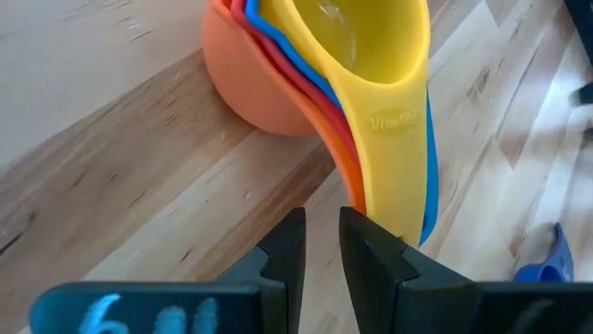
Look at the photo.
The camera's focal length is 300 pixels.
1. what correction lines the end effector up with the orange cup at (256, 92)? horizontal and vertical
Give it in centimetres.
2.6 cm to the left / 4.4 cm up
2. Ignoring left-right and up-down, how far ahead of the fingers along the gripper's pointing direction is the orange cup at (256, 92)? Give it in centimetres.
Approx. 2.2 cm
